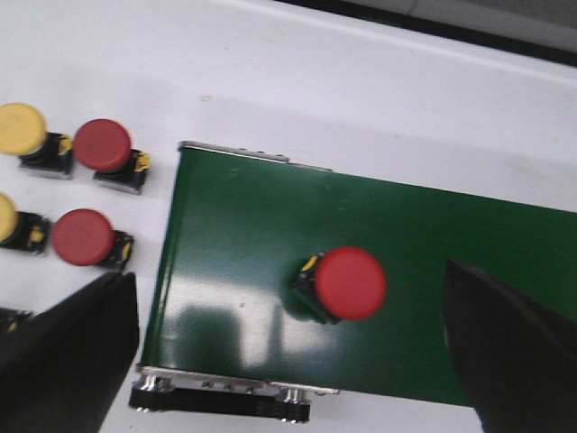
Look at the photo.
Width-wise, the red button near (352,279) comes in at 35 millimeters.
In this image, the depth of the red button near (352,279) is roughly 222 millimeters.
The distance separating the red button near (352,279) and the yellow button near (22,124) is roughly 238 millimeters.
